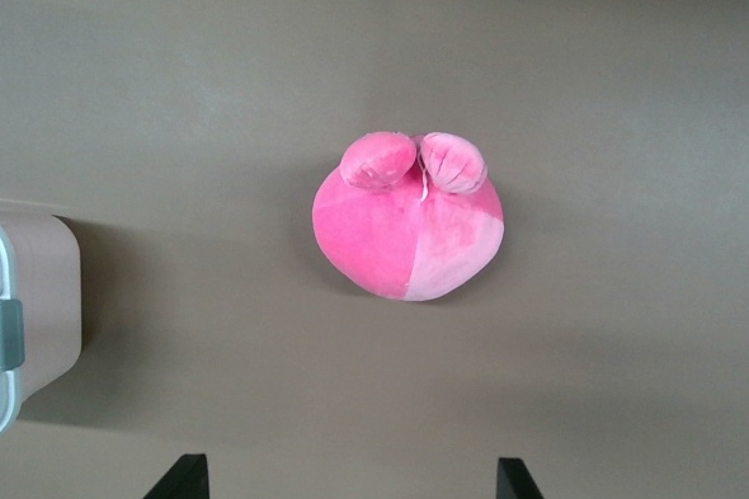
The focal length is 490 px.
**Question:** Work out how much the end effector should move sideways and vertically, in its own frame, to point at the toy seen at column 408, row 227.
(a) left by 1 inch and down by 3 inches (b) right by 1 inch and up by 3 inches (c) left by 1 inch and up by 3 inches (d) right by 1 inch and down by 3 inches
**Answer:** (b) right by 1 inch and up by 3 inches

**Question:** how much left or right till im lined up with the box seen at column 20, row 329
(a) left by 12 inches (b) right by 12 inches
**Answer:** (a) left by 12 inches

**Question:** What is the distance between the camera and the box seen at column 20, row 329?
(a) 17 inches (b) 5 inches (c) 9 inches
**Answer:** (a) 17 inches

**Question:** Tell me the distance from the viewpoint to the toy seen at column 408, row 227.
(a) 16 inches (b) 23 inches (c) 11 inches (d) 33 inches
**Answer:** (a) 16 inches

